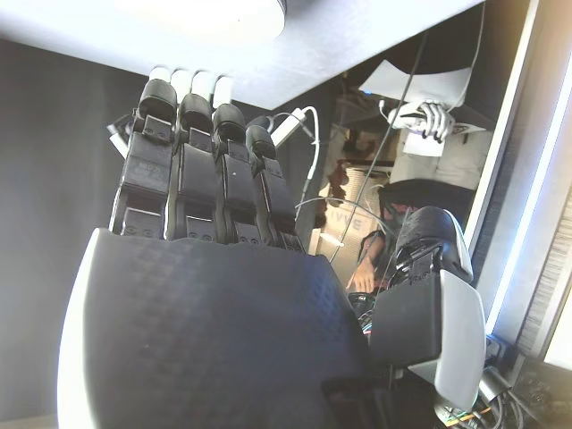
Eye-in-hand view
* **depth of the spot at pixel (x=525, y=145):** 390 mm
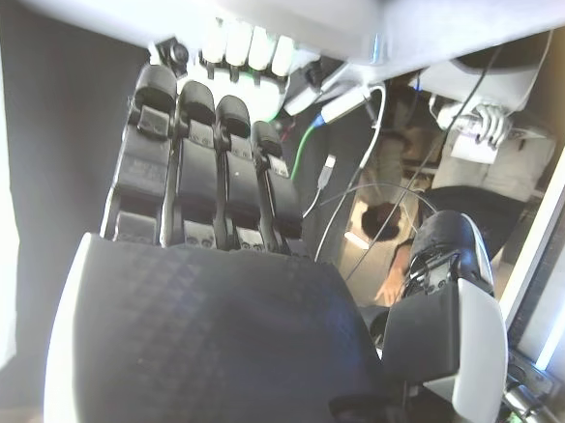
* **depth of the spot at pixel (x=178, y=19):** 534 mm
